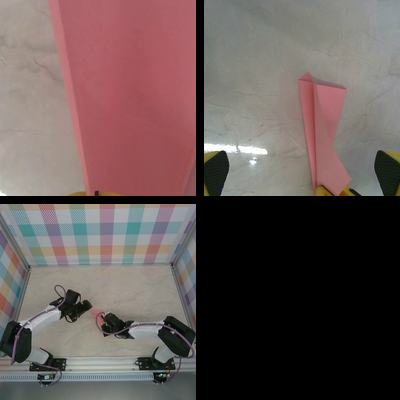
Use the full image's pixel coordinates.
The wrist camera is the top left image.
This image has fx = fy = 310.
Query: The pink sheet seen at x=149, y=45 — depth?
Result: Approximately 11.8 cm.
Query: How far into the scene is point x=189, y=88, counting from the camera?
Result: Approximately 11.2 cm.
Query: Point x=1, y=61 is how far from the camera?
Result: Approximately 13.2 cm.
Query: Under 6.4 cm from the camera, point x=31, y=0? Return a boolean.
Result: False
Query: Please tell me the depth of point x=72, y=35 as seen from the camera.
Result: Approximately 12.6 cm.
